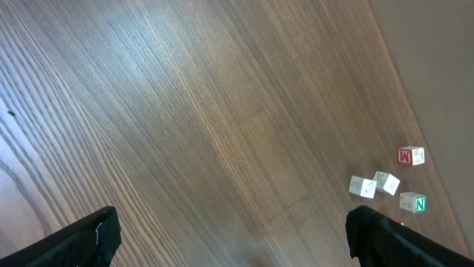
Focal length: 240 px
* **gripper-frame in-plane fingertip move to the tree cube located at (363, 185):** Right 8.4 inches and down 7.4 inches
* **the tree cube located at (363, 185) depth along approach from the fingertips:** 10.2 inches
